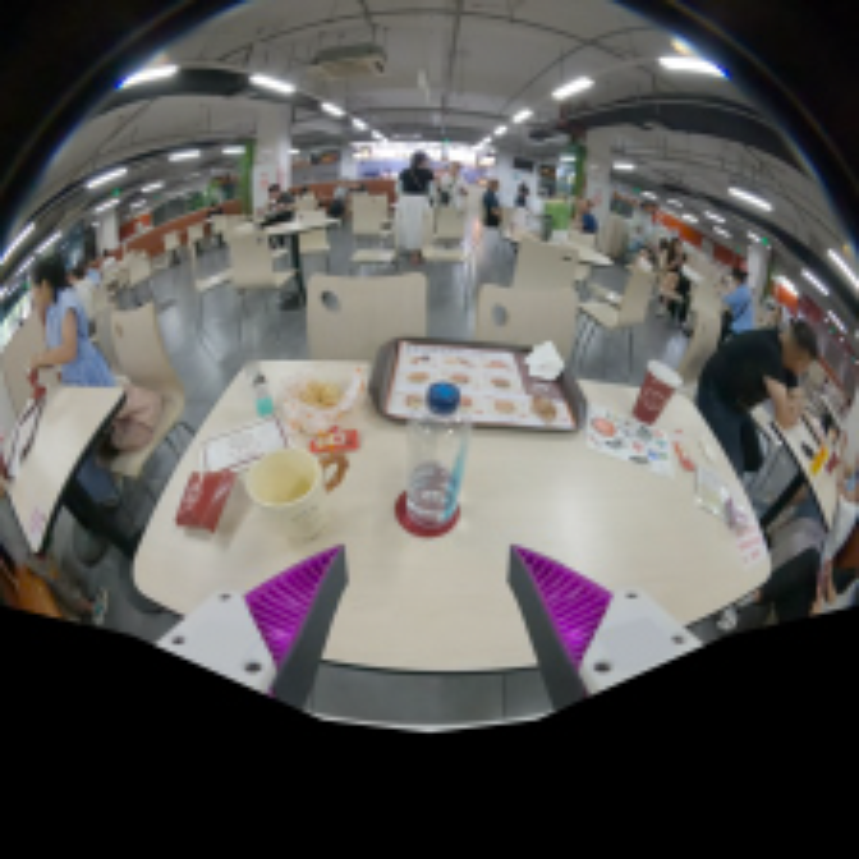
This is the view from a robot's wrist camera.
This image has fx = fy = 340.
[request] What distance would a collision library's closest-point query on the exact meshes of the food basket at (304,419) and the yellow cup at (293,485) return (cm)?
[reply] 12.3 cm
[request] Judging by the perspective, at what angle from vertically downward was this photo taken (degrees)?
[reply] 46°
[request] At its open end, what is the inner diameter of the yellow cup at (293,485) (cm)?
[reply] 8.5 cm
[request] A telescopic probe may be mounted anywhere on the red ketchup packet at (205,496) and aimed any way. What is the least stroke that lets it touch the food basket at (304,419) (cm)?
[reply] 11.9 cm
